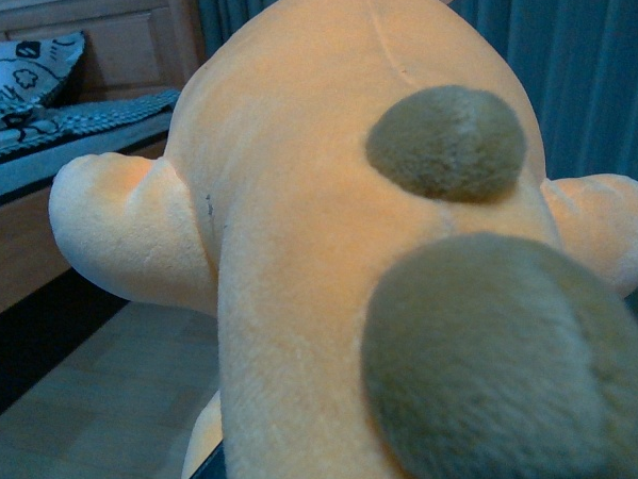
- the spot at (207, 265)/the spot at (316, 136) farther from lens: The spot at (207, 265)
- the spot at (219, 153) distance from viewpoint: 9.5 centimeters
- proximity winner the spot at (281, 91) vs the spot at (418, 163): The spot at (418, 163)
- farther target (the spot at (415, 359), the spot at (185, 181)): The spot at (185, 181)
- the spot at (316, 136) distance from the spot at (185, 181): 4.8 centimeters
